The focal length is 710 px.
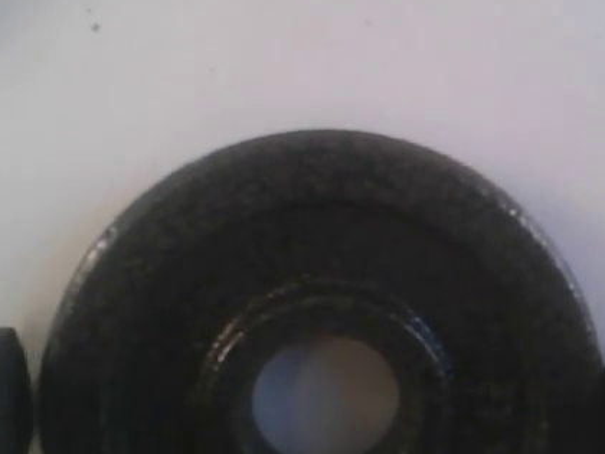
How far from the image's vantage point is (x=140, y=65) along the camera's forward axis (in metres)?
0.138

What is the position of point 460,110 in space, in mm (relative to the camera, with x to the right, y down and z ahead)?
(31, -23, 139)

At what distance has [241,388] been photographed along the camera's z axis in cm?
12.1

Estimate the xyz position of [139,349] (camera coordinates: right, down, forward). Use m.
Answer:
(-0.027, 0.020, 0.118)

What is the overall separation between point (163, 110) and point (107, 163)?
0.049ft

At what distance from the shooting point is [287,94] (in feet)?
0.453

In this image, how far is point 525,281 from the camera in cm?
11.7

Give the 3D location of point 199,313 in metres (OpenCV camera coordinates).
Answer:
(-0.017, 0.014, 0.119)

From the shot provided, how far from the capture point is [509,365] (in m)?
0.117

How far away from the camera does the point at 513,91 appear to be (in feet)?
0.455

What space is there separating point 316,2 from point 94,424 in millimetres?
86

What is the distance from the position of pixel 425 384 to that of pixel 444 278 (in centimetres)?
1.8

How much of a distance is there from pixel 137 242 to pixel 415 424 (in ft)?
0.183

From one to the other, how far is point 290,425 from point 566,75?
0.086 metres

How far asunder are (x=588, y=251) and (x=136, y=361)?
0.289 feet

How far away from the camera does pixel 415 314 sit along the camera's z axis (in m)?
0.119

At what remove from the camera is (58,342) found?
0.117 m

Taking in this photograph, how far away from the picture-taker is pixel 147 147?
13.8 centimetres
